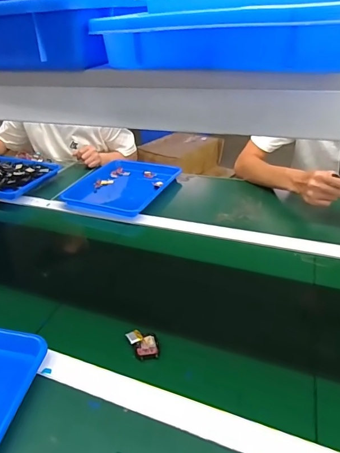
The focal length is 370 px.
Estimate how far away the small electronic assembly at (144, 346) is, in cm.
56.7
